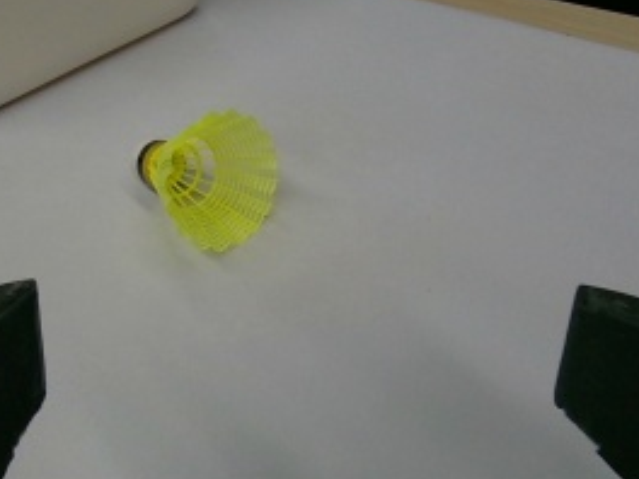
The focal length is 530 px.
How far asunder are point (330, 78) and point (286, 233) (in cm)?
14.6

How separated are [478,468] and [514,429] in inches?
0.77

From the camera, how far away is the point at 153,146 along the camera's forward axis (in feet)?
0.876

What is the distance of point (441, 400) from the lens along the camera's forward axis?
7.63 inches

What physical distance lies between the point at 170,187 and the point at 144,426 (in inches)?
4.51

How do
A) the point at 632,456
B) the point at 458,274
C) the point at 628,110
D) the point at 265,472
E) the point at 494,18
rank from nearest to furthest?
1. the point at 632,456
2. the point at 265,472
3. the point at 458,274
4. the point at 628,110
5. the point at 494,18

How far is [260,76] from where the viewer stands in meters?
0.364

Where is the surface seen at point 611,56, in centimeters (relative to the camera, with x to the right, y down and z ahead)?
(17.8, -11.3, 35.5)

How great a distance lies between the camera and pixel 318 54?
0.380m

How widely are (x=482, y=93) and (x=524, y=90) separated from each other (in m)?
0.023

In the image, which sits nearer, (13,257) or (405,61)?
(13,257)

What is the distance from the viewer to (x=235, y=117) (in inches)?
9.33

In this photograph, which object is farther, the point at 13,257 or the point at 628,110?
the point at 628,110

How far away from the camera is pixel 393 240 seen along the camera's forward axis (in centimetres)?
24.9

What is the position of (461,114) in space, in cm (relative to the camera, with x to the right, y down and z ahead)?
(7.9, -7.1, 31.7)

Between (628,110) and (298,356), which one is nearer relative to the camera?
(298,356)

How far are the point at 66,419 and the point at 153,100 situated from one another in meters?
0.230

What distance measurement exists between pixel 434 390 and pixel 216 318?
0.301 ft

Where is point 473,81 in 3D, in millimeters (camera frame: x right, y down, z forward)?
(93, -98, 343)

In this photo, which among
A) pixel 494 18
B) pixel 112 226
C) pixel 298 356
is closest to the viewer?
pixel 298 356

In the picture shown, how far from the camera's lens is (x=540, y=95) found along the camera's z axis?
0.327 m

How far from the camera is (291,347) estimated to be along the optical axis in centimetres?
21.1

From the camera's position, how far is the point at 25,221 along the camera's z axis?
0.270 m
